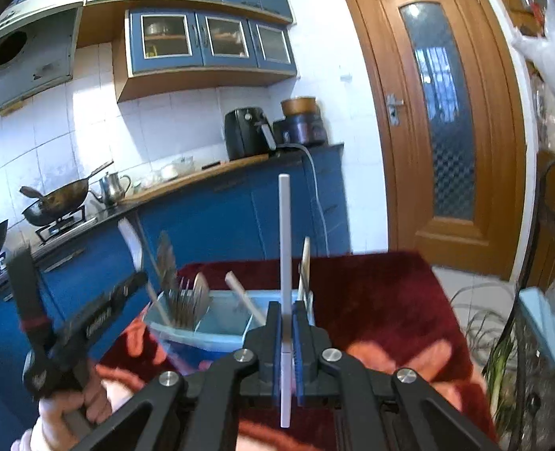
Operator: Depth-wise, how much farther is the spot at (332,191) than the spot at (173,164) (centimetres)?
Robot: 40.6
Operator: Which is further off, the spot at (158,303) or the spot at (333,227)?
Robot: spot at (333,227)
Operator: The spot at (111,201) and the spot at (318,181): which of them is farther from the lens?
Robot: spot at (318,181)
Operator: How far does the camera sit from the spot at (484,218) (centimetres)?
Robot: 98.5
